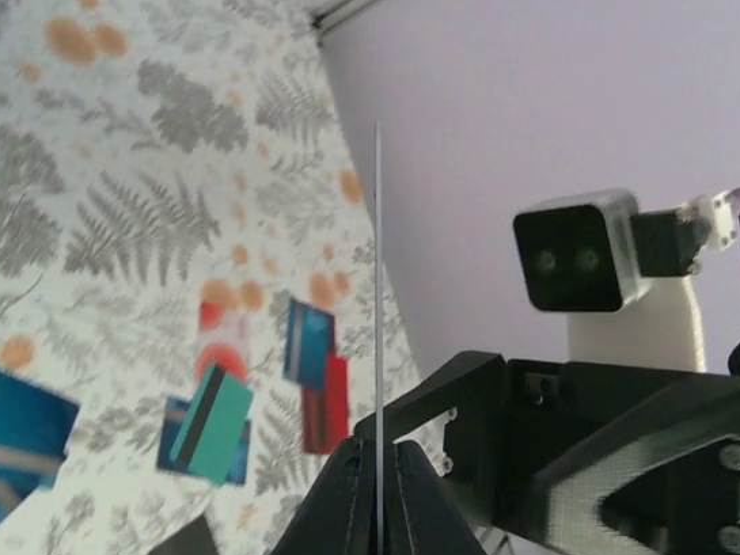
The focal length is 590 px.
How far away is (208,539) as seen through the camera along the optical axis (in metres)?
0.433

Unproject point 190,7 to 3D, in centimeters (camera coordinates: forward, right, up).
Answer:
(58.4, -18.2, 27.4)

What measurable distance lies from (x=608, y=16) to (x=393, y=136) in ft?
1.002

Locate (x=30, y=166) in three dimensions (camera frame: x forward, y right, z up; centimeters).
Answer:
(39.9, -23.4, 7.7)

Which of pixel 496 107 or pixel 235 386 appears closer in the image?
pixel 235 386

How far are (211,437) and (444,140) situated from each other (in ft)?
1.628

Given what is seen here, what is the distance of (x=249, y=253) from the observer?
55.6 centimetres

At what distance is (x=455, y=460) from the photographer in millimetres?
230

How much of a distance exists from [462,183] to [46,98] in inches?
19.80

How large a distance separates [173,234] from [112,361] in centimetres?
12.3

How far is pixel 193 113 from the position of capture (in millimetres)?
546

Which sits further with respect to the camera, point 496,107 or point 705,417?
point 496,107

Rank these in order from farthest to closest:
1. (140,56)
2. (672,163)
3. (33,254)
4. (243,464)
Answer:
(672,163) → (140,56) → (243,464) → (33,254)

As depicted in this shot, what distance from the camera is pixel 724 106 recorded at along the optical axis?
61.6cm

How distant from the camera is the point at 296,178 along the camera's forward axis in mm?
653

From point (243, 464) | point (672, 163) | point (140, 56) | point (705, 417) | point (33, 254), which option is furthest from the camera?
point (672, 163)

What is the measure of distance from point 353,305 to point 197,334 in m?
0.229

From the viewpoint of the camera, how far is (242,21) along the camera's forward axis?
650 mm

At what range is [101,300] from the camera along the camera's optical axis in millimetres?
415

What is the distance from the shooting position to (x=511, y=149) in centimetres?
73.7

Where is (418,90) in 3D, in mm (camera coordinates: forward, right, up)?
(790, 66, 254)

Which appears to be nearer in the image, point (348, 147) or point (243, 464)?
point (243, 464)

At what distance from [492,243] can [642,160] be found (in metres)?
0.204
